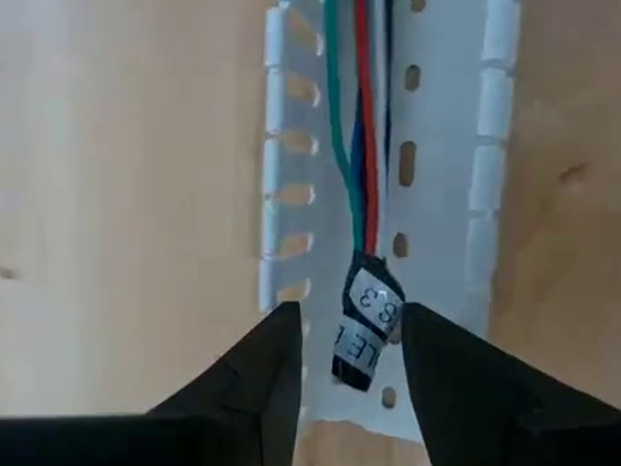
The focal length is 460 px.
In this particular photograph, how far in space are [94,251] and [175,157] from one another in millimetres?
57

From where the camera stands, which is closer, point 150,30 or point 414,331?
point 414,331

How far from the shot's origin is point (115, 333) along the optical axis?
0.191 metres

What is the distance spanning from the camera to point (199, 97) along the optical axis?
165 mm

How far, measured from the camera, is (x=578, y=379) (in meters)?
0.130

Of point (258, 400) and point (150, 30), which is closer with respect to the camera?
point (258, 400)

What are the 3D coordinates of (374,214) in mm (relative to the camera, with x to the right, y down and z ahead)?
(19, -6, 135)

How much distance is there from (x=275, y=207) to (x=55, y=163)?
0.121m

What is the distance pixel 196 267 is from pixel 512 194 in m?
0.113

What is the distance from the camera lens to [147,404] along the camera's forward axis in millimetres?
189

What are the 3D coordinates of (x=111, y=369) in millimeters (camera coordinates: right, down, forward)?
(-86, 59, 194)

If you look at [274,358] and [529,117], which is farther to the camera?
[529,117]

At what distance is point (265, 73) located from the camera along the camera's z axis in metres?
0.155

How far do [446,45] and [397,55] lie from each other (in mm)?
14

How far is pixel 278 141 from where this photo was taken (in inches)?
4.86

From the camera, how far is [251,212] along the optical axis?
0.162 metres

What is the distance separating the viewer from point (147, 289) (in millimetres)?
182

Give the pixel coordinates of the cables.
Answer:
(355, 142)

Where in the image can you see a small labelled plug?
(362,331)
